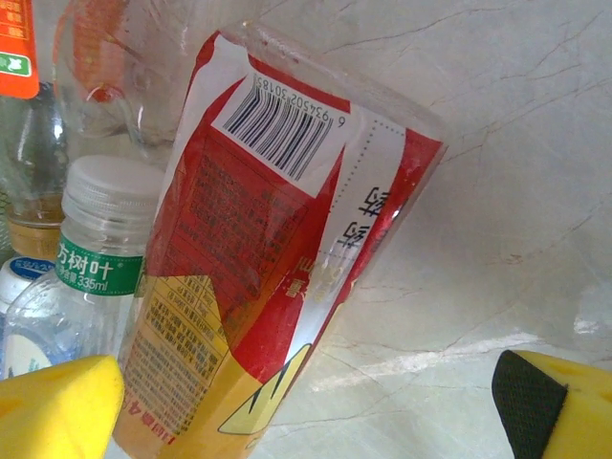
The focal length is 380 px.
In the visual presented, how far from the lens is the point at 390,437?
0.155 metres

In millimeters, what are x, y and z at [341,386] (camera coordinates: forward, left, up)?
(161, -17, -67)

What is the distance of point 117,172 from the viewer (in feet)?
0.463

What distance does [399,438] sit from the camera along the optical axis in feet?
0.505

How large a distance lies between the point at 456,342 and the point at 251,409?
0.254 ft

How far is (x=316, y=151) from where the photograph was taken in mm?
78

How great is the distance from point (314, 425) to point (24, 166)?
6.81 inches

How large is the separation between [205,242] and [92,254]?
2.80 inches

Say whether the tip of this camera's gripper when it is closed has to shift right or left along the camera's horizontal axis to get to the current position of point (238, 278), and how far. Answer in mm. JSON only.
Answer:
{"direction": "left", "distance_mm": 17}

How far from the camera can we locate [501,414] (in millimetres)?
91

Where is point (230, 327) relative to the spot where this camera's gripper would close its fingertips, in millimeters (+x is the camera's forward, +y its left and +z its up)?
(6, 20, 10)

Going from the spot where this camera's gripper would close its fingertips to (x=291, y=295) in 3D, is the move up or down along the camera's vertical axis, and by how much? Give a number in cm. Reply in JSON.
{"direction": "up", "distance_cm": 2.0}

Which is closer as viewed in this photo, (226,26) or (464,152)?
(464,152)

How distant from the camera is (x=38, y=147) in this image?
0.513 ft

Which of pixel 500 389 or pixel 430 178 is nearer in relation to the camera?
pixel 500 389

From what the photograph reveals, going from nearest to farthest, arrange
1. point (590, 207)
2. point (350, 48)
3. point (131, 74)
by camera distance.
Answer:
point (590, 207)
point (350, 48)
point (131, 74)

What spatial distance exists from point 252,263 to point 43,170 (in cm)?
12.8

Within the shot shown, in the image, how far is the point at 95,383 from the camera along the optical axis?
8.2 centimetres

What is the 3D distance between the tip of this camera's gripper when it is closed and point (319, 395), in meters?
0.083

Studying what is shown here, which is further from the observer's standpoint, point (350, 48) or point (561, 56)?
point (350, 48)

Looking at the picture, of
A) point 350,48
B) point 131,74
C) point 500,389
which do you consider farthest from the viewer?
point 131,74

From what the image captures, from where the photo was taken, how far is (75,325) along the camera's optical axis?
0.504 ft

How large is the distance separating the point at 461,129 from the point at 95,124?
0.141 meters

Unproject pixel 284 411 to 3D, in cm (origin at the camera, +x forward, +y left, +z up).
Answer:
(17.6, 0.8, -8.5)

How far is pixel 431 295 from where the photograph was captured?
13.9 cm

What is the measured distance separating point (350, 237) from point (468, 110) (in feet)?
0.237

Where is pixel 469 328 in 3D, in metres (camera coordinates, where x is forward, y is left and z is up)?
(0.135, -0.061, -0.035)
